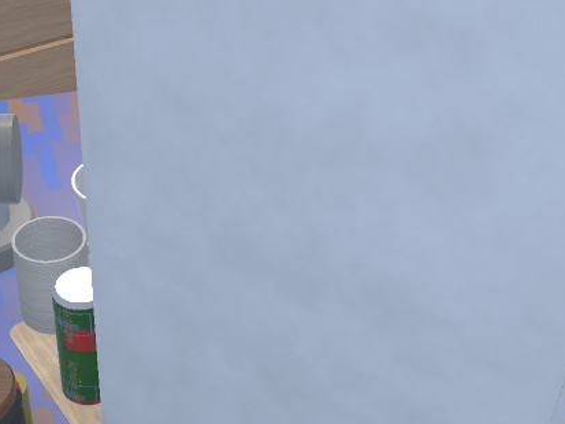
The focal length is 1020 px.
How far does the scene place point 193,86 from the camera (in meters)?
0.649

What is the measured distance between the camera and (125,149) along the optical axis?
71.3 cm

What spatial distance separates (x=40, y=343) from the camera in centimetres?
102.2

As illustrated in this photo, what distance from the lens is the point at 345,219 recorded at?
2.117 feet

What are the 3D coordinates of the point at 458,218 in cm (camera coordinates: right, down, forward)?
(10.4, 0.4, 60.0)

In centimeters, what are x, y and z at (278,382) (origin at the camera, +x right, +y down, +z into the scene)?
(-0.3, 12.9, 76.7)

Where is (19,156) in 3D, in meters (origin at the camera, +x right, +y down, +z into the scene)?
(-0.278, -0.058, 1.095)

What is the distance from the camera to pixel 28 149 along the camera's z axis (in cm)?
127.5

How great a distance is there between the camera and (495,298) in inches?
24.34

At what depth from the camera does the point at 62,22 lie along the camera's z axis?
5.876ft

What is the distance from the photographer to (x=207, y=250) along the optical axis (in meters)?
0.727

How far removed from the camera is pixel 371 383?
716 mm
